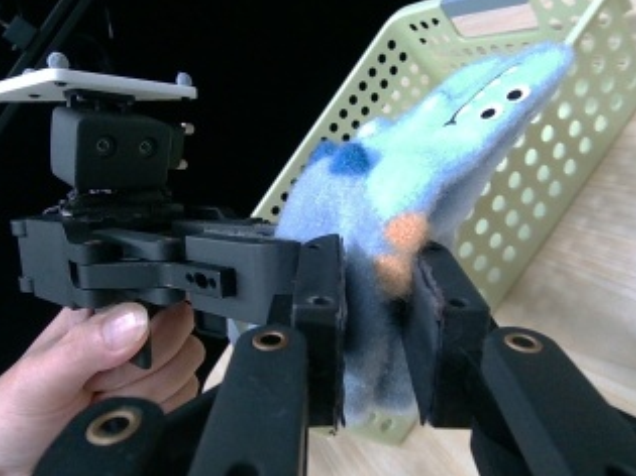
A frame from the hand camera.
1. Estimate the distance that separates point [186, 347] and point [437, 436]. (Unit: m)
From point [186, 347] to point [437, 436] it is 0.151 meters.
2. Which would the camera see as farther away: point [324, 452] or point [582, 315]?
Between point [324, 452] and point [582, 315], the greater distance from the camera belongs to point [324, 452].
3. How long would a straight line from point [580, 263] to point [612, 245] be (m)?
The real-world distance between point [580, 263] and point [612, 245] is approximately 0.018 meters.
4. What's the depth of point [400, 212] in this frame (m)?
Along the camera's viewing axis, point [400, 212] is 0.090 meters out.
5. What depth would a depth sensor at the camera report for point [612, 245] (m)?
The camera is separated from point [612, 245] by 0.228 meters.
6. If you stretched a string from point [324, 452] straight to point [582, 315], how long would it be (m)?
A string stretched from point [324, 452] to point [582, 315] would measure 0.193 meters.
7. From where the camera is, is point [437, 436] the more distant one compared to point [186, 347]?
yes
8. From the viewpoint of this shot, is point [580, 263] under 0.1 meters away?
no
